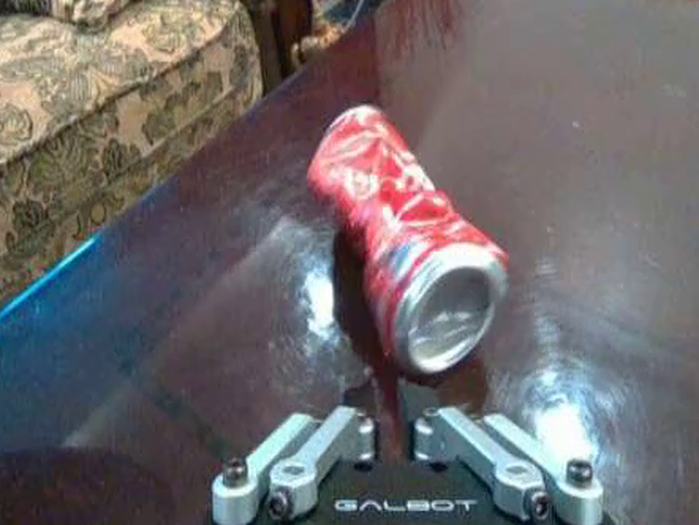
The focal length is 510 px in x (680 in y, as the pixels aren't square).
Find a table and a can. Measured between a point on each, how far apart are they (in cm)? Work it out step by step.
Table: at (611, 84), depth ≈ 41.7 cm
Can: at (404, 244), depth ≈ 23.3 cm
Offset in the image plane ≈ 20.6 cm
Depth offset = 41.7 − 23.3 = 18.4 cm
Distance = √(offset in the image plane² + depth offset²) = √(20.6² + 18.4²) = 27.6 cm
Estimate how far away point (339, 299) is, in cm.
29.6
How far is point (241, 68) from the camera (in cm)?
86.5
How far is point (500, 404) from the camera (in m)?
0.240
